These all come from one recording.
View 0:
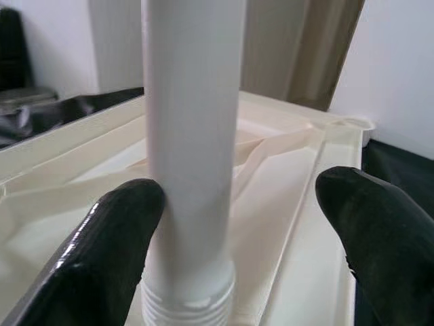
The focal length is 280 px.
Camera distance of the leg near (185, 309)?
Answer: 4.0 inches or so.
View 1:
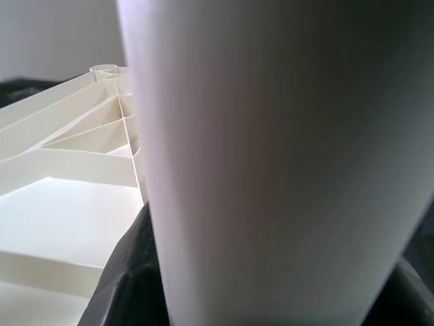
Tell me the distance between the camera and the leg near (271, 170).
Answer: It's about 1.8 inches away.
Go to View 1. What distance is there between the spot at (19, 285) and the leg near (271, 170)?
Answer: Straight line: 7.4 inches.
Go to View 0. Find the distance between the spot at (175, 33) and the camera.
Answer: Estimated at 3.1 inches.
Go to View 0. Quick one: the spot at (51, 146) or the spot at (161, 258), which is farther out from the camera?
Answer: I think the spot at (51, 146).
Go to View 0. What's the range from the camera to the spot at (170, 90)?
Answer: It's 3.3 inches away.
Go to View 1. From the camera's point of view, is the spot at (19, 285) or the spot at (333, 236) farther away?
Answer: The spot at (19, 285) sits farther back.
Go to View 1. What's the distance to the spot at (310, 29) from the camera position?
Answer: It's roughly 1.4 inches from the lens.
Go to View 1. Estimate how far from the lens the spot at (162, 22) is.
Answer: About 1.6 inches from the camera.
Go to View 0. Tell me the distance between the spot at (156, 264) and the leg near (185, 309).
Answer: About 0.8 inches apart.
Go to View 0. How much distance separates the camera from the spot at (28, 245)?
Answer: I'd estimate 8.4 inches.
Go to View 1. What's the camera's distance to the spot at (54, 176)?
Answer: Depth: 10.4 inches.
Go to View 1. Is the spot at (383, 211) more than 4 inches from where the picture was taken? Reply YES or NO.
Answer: NO.
